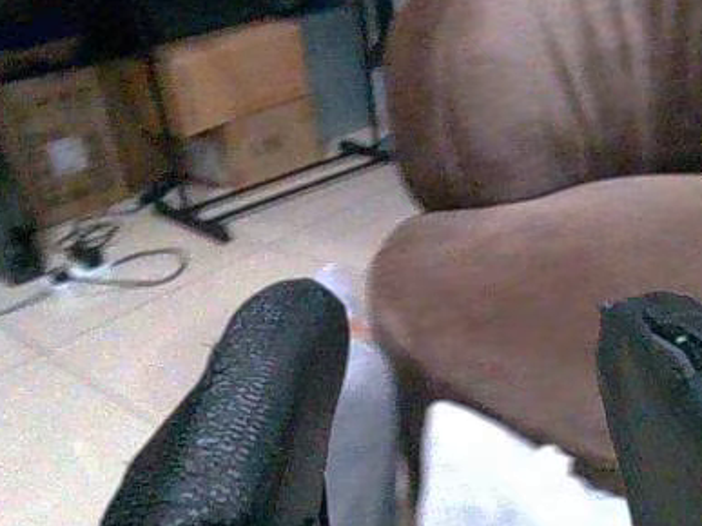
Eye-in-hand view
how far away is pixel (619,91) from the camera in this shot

~86.8 centimeters

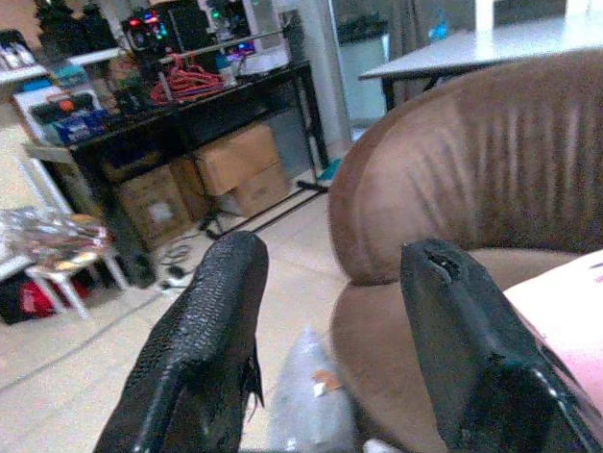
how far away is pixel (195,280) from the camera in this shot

~7.4 centimeters

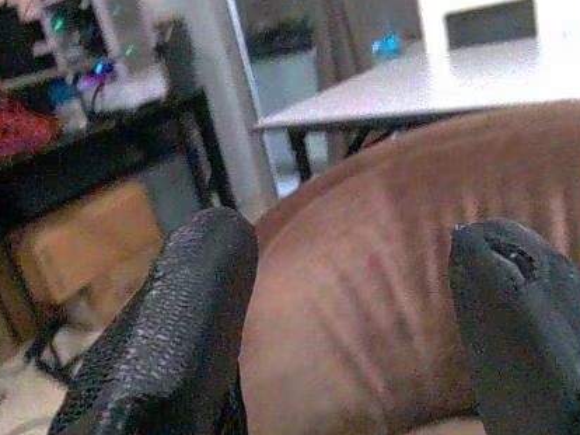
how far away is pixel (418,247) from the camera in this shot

~73.5 centimeters

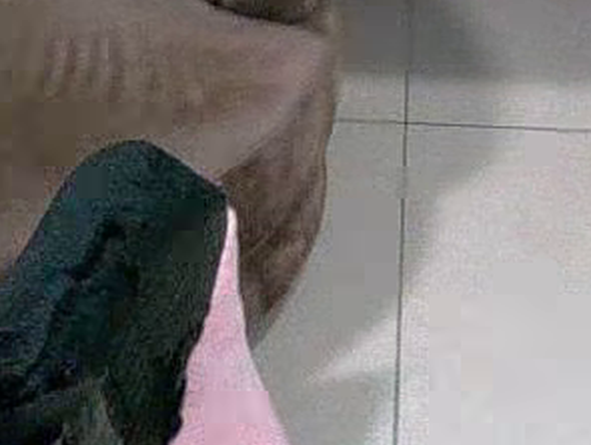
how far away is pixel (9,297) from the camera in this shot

~6.9 centimeters

